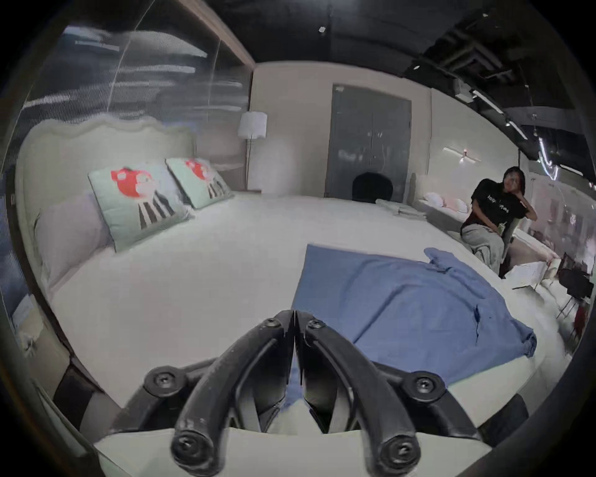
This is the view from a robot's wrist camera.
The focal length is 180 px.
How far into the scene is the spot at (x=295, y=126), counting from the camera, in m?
It's roughly 2.530 meters from the lens.
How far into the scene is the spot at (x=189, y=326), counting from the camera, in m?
It's roughly 0.238 meters from the lens.
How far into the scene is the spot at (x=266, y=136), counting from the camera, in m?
It's roughly 2.616 meters from the lens.
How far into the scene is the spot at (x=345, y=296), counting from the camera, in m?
It's roughly 0.347 meters from the lens.
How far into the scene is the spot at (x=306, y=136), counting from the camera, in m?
It's roughly 2.582 meters from the lens.
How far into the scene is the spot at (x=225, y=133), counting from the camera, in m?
It's roughly 1.949 meters from the lens.
